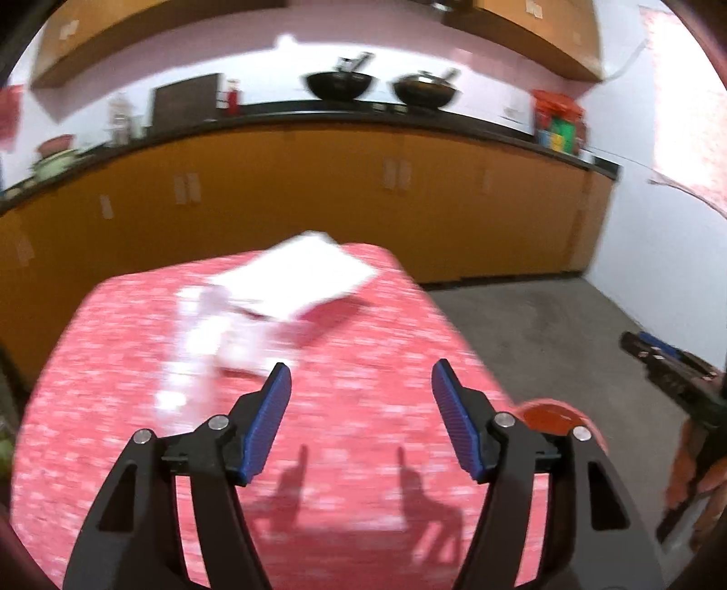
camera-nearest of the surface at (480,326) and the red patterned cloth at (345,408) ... red patterned cloth at (345,408)
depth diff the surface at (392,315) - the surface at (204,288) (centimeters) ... 9
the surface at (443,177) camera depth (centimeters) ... 100
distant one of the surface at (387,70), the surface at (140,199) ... surface at (387,70)
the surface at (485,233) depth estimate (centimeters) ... 119
